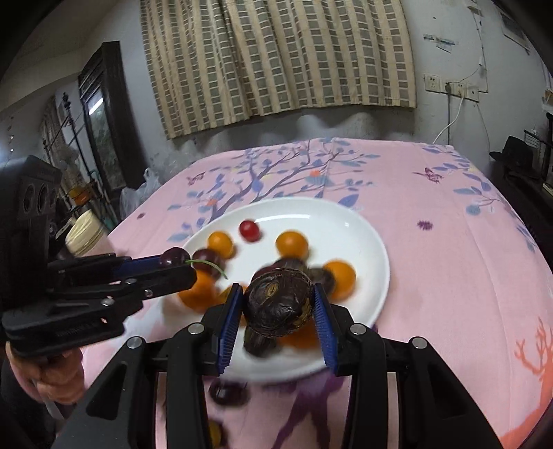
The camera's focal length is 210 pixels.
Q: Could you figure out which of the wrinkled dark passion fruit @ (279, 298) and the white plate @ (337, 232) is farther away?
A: The white plate
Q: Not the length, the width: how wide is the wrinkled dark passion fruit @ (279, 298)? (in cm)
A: About 3.6 cm
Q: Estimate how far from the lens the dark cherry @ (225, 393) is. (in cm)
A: About 13.1 cm
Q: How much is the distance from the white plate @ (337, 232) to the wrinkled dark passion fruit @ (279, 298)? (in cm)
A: About 18.3 cm
